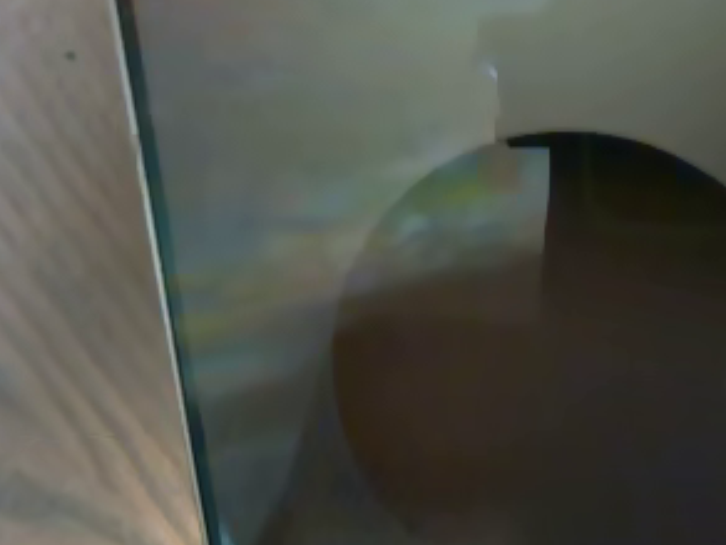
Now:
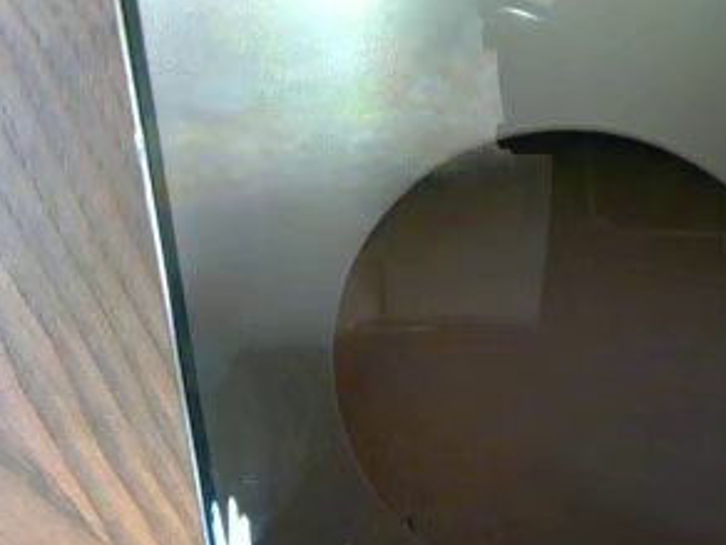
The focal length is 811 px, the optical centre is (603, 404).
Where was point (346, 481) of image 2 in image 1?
moved
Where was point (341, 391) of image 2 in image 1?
moved
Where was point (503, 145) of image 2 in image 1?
moved
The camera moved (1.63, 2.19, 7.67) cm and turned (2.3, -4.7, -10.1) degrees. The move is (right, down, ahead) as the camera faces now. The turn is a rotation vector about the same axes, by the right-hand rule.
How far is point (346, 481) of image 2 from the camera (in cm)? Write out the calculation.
In image 1: it moved, so can't triangulate
Estimated depth ≈ 8.0 cm
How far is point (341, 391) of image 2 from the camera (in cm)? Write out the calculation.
In image 1: it moved, so can't triangulate
Estimated depth ≈ 7.7 cm
